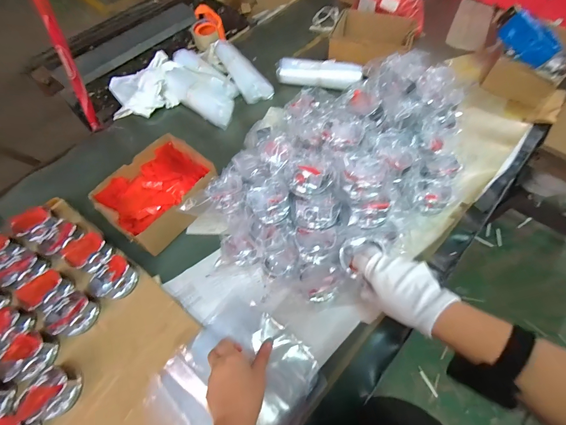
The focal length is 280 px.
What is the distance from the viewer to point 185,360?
45.6 centimetres

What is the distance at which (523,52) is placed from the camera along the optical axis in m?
0.680

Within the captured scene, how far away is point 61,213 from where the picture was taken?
0.602 metres

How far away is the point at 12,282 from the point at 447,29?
1.265m

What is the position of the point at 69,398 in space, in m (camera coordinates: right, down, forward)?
(-0.325, 0.283, 0.431)

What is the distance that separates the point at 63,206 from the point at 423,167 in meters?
0.766

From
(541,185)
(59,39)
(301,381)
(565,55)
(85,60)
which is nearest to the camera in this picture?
(301,381)

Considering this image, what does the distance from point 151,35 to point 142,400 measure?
0.987 meters

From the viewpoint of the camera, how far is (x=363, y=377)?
18.57 inches

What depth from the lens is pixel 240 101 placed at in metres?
0.757

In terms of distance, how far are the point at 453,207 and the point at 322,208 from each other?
11.87 inches

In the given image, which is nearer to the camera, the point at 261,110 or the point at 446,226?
the point at 446,226

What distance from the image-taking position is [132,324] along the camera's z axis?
19.86 inches

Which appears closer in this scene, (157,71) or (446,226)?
(446,226)

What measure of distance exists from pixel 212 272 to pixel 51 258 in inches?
12.07

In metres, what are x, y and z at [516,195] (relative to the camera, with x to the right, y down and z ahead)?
(1.021, -0.075, 1.240)

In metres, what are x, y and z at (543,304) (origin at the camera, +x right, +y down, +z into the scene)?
(1.089, 0.386, 1.183)

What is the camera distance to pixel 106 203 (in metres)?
0.549

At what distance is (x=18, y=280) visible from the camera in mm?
514

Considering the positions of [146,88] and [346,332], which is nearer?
[346,332]

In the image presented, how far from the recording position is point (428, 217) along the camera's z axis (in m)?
0.571

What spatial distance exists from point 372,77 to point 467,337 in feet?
1.830

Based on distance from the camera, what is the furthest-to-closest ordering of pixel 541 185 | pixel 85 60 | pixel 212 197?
pixel 541 185 → pixel 85 60 → pixel 212 197
